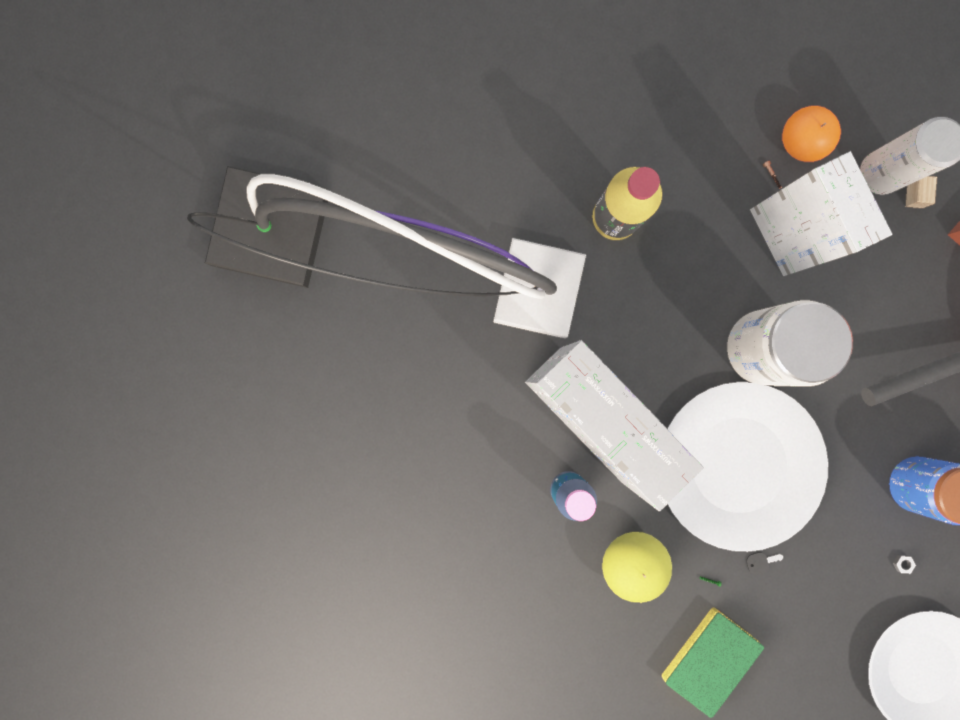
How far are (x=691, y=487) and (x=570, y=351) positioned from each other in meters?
0.303

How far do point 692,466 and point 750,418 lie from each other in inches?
9.45

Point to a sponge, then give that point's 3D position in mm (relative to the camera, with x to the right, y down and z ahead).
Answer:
[712,662], at (270, 351, 934)

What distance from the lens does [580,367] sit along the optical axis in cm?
76.0

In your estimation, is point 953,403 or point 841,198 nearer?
point 841,198

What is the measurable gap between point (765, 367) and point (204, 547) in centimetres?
67.9

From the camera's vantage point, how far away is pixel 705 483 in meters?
0.960

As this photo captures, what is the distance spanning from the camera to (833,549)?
96.2 cm

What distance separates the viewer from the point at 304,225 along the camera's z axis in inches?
37.04

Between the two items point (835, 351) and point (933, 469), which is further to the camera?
point (933, 469)

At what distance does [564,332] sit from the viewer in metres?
0.937

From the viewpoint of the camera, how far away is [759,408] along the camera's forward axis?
3.136ft

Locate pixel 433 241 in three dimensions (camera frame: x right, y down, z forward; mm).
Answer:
(-46, -117, 793)

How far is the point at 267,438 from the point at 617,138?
21.90 inches

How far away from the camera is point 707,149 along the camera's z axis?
0.973 meters

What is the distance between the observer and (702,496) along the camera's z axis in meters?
0.959

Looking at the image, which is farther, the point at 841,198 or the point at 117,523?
the point at 117,523

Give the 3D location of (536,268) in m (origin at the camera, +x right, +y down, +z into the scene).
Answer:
(0.066, -0.107, 0.939)
